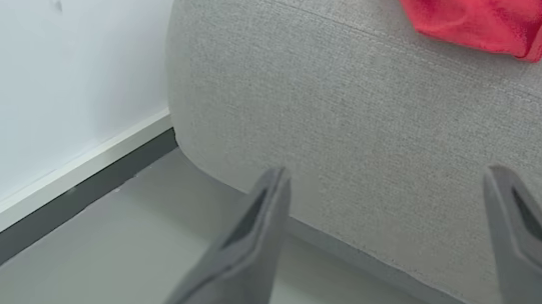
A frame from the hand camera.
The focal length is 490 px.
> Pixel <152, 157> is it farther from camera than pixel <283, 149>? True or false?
true
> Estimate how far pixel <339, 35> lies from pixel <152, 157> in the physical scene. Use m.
approx. 0.385 meters
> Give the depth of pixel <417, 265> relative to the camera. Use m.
approx. 0.430 meters
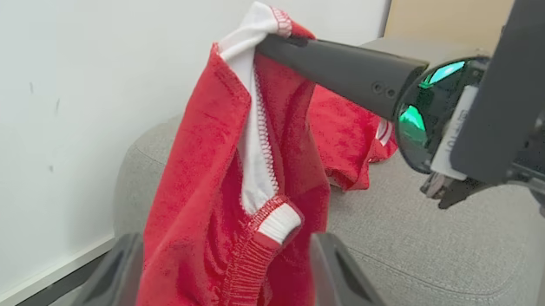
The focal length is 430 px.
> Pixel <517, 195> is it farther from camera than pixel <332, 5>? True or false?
false
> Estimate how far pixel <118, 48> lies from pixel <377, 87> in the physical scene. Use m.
approx. 0.580 meters
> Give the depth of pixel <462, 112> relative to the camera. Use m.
approx. 0.180 meters
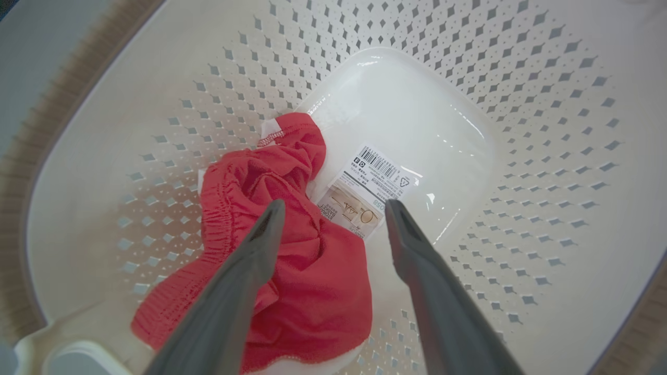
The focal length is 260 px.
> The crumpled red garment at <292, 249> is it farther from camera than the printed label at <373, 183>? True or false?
false
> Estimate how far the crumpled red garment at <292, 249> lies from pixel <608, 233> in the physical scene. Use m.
approx. 0.152 meters
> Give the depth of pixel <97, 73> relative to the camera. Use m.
approx. 0.100 meters
